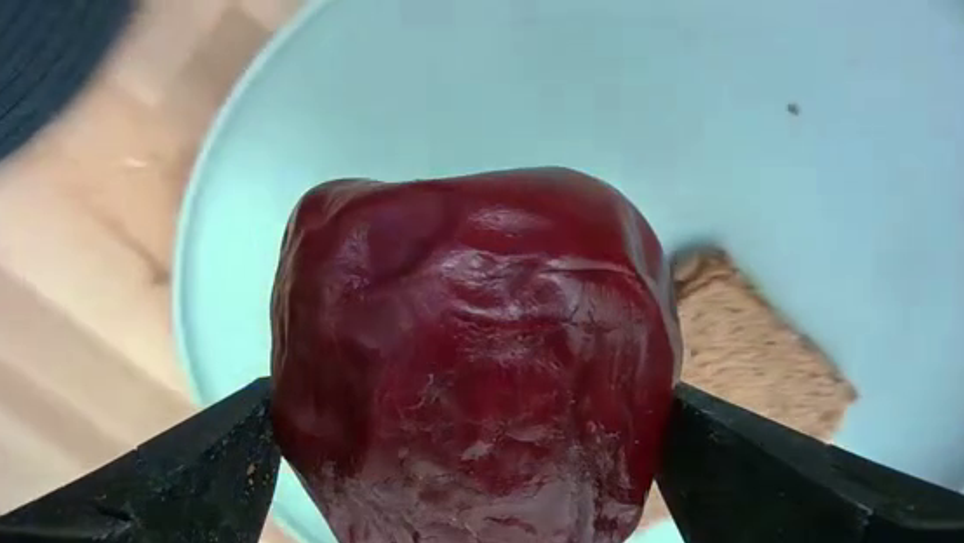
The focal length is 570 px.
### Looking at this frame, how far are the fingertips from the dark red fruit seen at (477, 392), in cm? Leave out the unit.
3.0

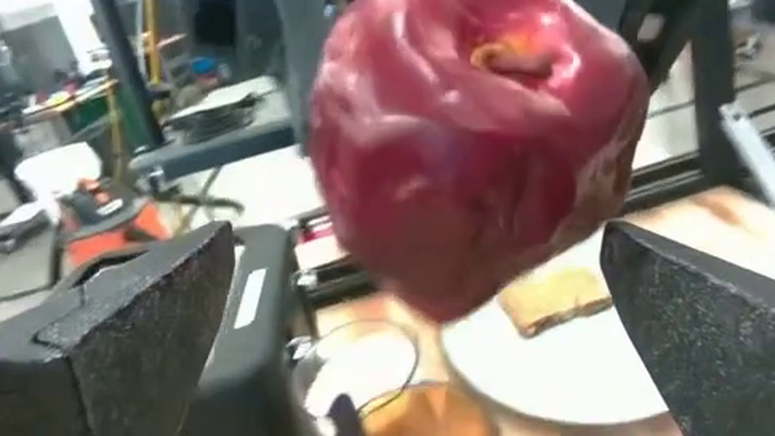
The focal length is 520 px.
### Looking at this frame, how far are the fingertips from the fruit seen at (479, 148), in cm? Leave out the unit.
3.0

